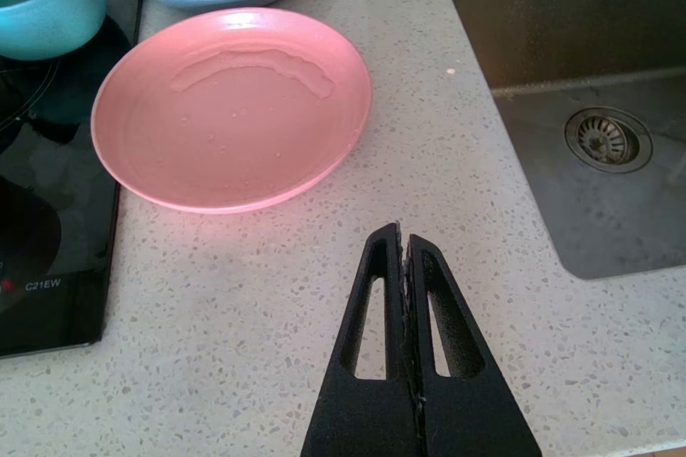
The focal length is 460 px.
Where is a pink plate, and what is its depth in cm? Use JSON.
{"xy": [234, 100], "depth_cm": 37.1}
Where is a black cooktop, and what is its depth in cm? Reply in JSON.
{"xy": [10, 302], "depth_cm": 29.0}
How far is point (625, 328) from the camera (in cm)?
27.5
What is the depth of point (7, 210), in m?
0.33
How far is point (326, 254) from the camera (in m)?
0.30
